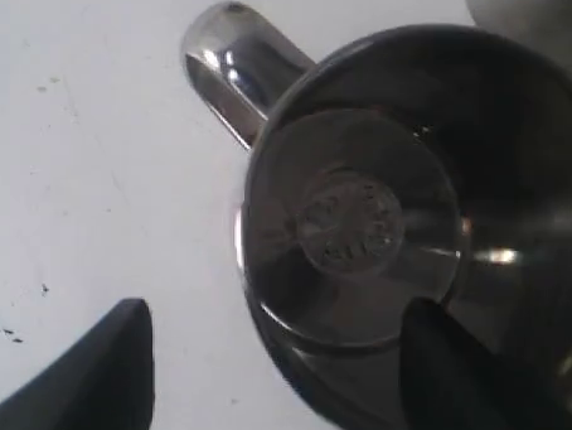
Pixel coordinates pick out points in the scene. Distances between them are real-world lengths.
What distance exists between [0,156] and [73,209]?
2.7 cm

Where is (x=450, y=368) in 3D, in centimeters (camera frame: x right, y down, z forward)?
(2.4, 2.2, 9.3)

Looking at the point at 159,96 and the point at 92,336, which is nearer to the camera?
the point at 92,336

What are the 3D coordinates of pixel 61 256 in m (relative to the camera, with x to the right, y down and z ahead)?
(-0.067, 0.012, 0.185)

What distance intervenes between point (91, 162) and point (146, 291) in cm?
4.3

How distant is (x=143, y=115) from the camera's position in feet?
0.628

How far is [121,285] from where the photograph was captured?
188 millimetres

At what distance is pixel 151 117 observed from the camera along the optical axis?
0.192 m

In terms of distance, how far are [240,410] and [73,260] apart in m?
0.067

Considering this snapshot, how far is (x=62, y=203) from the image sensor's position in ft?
0.611

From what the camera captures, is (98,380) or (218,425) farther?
(218,425)

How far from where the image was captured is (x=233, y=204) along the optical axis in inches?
7.61

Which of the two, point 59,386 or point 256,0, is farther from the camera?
point 256,0

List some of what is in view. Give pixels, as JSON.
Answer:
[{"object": "steel mug", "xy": [436, 218]}]

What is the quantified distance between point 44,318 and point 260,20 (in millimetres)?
113

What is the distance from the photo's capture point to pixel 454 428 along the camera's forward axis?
93 millimetres

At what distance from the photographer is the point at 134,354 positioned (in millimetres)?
103

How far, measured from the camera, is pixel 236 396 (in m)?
0.191
